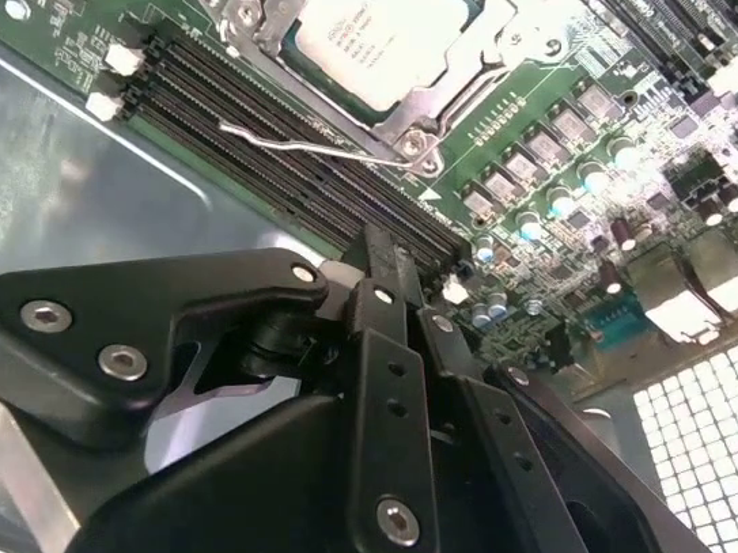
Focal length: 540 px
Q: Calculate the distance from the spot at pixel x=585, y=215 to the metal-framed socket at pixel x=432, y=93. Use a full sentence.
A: The actual distance between the spot at pixel x=585, y=215 and the metal-framed socket at pixel x=432, y=93 is close to 0.080 m.
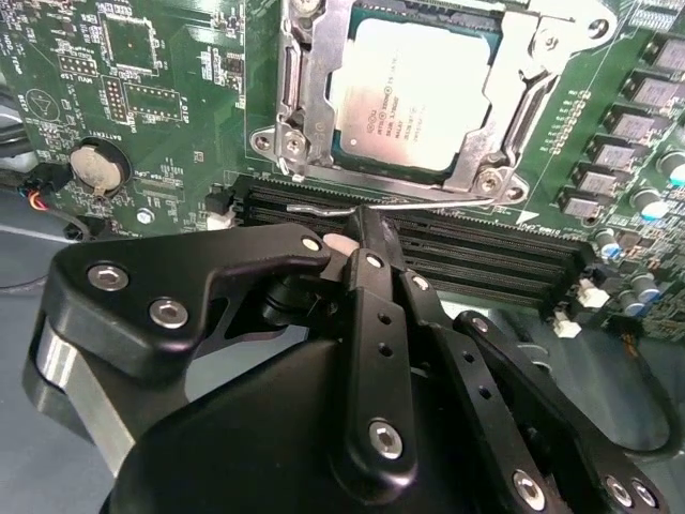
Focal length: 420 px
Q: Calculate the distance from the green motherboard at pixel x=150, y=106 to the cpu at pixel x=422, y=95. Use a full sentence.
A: The actual distance between the green motherboard at pixel x=150, y=106 and the cpu at pixel x=422, y=95 is close to 0.097 m.
